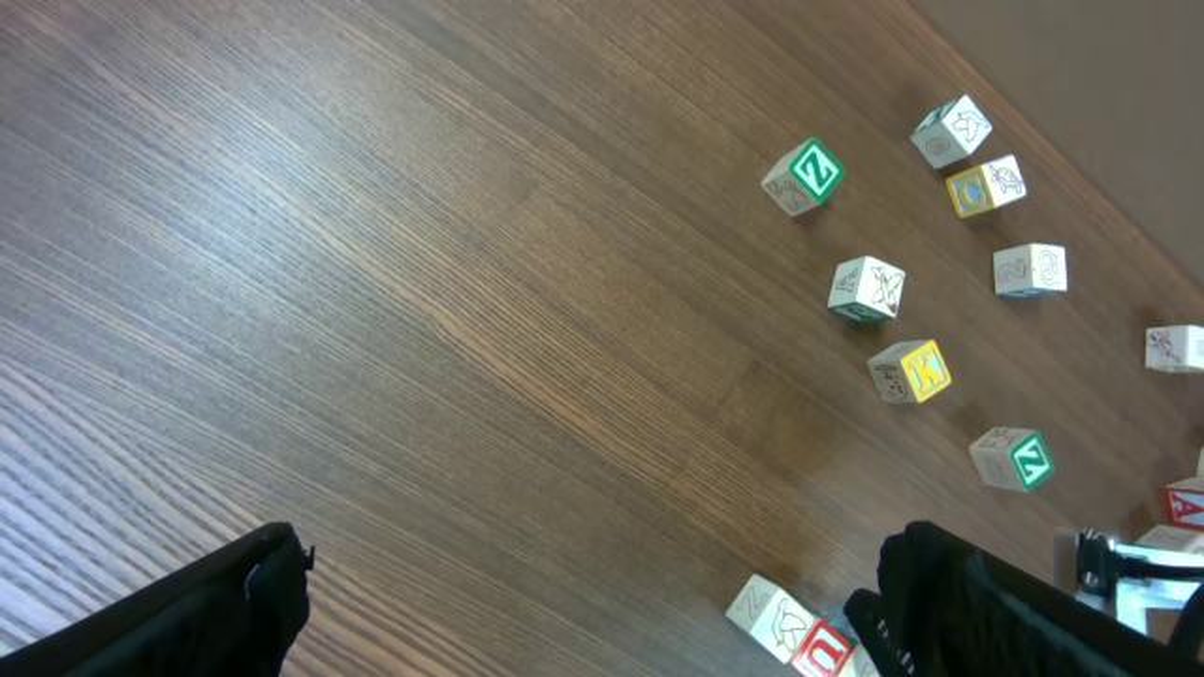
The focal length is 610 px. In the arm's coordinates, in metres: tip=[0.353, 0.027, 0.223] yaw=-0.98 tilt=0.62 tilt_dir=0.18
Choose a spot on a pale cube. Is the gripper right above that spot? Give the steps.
Pale cube: at (868, 284)
Where the gripper would land: (477, 449)
Gap right in the picture: about 0.223 m
Gap up in the picture: about 0.097 m
Picture right, in the arm's axes = (cos(yaw), sin(yaw)) = (cos(-0.98), sin(-0.98)) = (0.557, -0.830)
Picture up, in the arm's axes = (-sin(yaw), cos(yaw)) = (0.830, 0.557)
Move = gap right * picture right + gap up * picture up = 0.223 * (0.557, -0.830) + 0.097 * (0.830, 0.557) = (0.205, -0.131) m
Target = tip + move = (0.353, 0.027) + (0.205, -0.131) = (0.558, -0.104) m
Length of the move = sqrt(0.205^2 + (-0.131)^2) = 0.243 m
Lined up (within 0.02 m)? 0.243 >= 0.02, so no
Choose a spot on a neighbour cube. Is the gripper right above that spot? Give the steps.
Neighbour cube: at (950, 132)
Where the gripper would land: (477, 449)
Gap right in the picture: about 0.291 m
Gap up in the picture: about 0.202 m
Picture right, in the arm's axes = (cos(yaw), sin(yaw)) = (cos(-0.98), sin(-0.98)) = (0.557, -0.830)
Picture up, in the arm's axes = (-sin(yaw), cos(yaw)) = (0.830, 0.557)
Move = gap right * picture right + gap up * picture up = 0.291 * (0.557, -0.830) + 0.202 * (0.830, 0.557) = (0.330, -0.129) m
Target = tip + move = (0.353, 0.027) + (0.330, -0.129) = (0.683, -0.102) m
Length of the move = sqrt(0.330^2 + (-0.129)^2) = 0.354 m
Lined up (within 0.02 m)? 0.354 >= 0.02, so no
